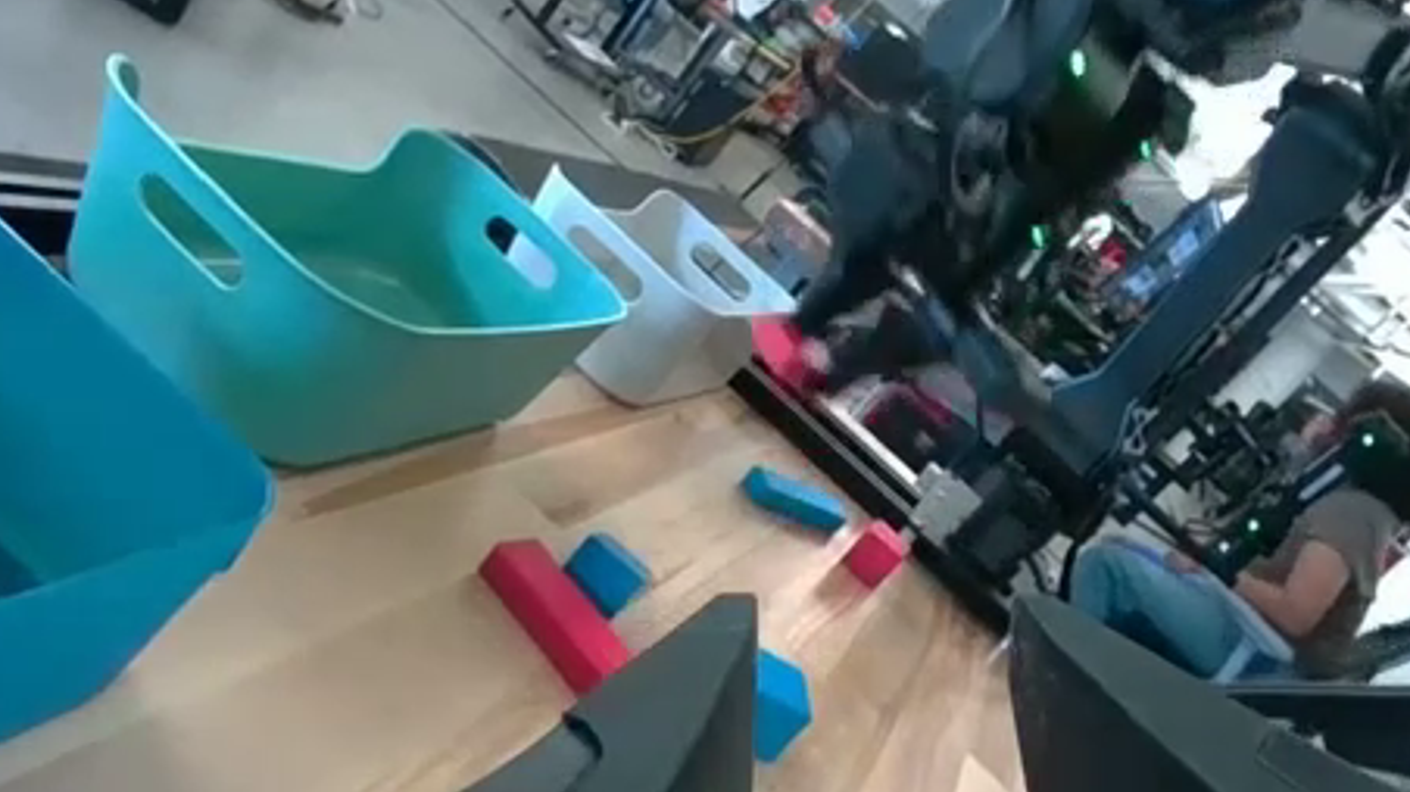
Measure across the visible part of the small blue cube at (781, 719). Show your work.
Real size ≈ 3.8 cm
Edge pixels: (779, 757), (784, 663)
Apparent size = sqrt((784 - 779)^2 + (757 - 663)^2) = 94 px
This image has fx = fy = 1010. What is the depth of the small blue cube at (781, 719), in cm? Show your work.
Depth = focal length * real size / apparent size = 1010 * 3.8 / 94 = 40.8 cm
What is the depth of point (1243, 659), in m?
0.698
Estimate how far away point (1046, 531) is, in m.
0.729
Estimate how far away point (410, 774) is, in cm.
29.0
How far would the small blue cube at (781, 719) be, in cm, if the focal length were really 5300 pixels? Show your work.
Depth = focal length * real size / apparent size = 5300 * 3.8 / 94 = 214.3 cm
